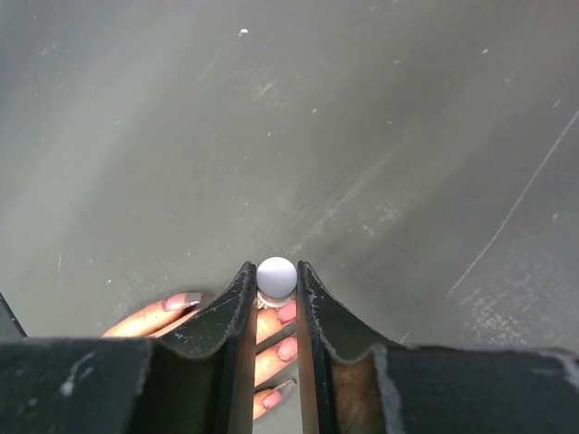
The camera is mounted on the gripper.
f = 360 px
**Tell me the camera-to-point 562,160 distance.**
14.8 centimetres

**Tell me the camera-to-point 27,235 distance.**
28.0 centimetres

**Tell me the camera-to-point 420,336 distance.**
17.2 centimetres

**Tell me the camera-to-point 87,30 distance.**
24.6 centimetres

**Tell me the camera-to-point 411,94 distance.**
16.9 centimetres

